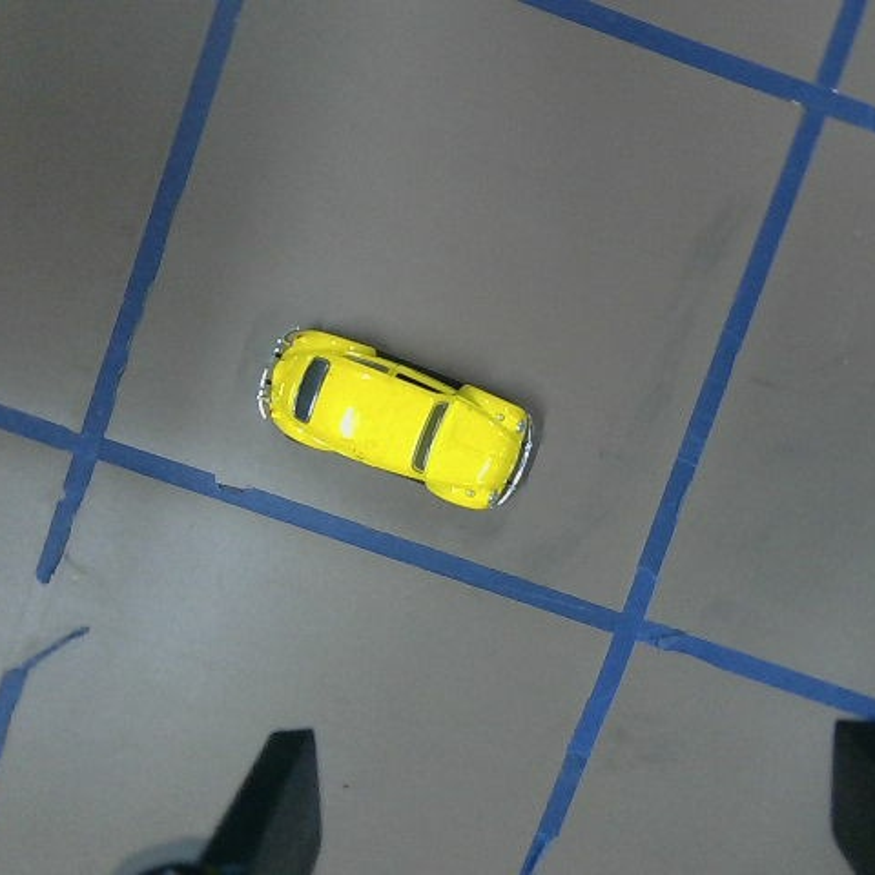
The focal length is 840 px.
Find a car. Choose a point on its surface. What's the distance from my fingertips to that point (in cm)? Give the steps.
Where the fingertips would meet: pixel (571, 748), depth ≈ 16.0 cm
Car: pixel (347, 400), depth ≈ 33.1 cm
Forward = object depth − fingertip depth = 33.1 − 16.0 = 17.1 cm
Right of the fingertips ≈ -7.6 cm
Down from the fingertips ≈ -7.2 cm
Distance = √(forward² + right² + down²) = √(17.1² + (-7.6)² + (-7.2)²) = 20.1 cm
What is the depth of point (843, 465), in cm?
37.1
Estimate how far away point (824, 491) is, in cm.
37.2
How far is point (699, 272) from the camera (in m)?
0.363
